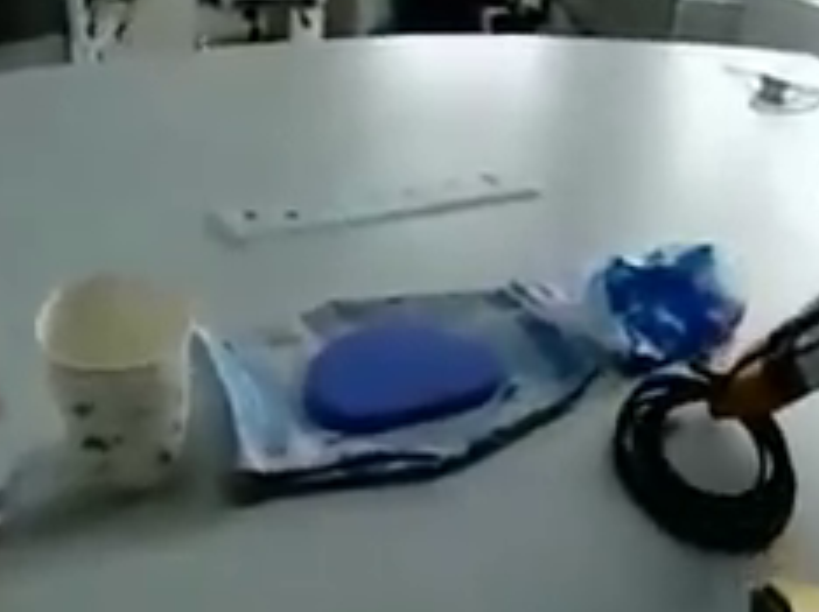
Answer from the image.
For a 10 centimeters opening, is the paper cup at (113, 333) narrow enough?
yes
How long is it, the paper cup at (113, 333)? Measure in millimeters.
close to 94 millimeters
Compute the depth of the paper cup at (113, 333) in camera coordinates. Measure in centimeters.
Estimated at 32.8 centimeters.
